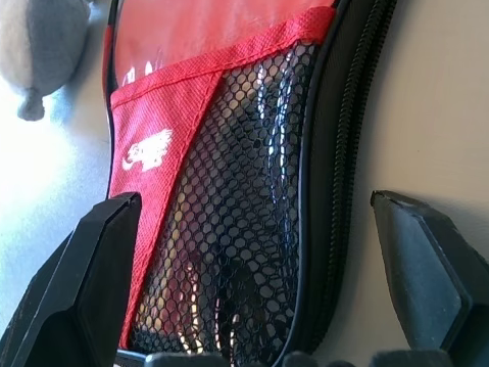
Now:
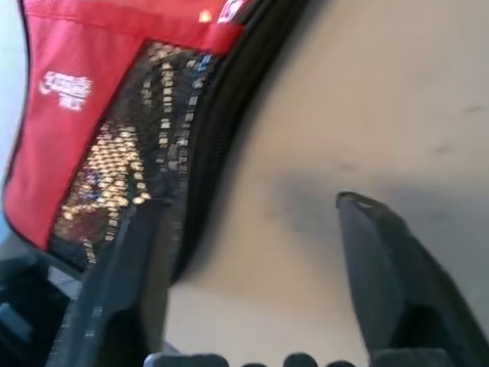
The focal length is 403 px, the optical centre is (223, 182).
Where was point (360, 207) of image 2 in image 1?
on the gripper
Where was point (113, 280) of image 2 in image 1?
on the gripper
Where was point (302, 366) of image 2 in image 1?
on the gripper
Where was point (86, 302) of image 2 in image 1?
on the gripper
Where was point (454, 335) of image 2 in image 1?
on the gripper
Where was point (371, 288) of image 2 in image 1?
on the gripper
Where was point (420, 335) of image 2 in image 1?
on the gripper
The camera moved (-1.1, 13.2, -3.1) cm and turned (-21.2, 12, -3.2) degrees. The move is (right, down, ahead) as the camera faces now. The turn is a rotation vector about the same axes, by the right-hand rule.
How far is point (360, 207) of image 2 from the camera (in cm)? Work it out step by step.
In image 1: it moves with the camera, so can't triangulate
Estimated depth ≈ 10.8 cm
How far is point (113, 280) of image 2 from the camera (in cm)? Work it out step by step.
In image 1: it moves with the camera, so can't triangulate
Estimated depth ≈ 8.3 cm
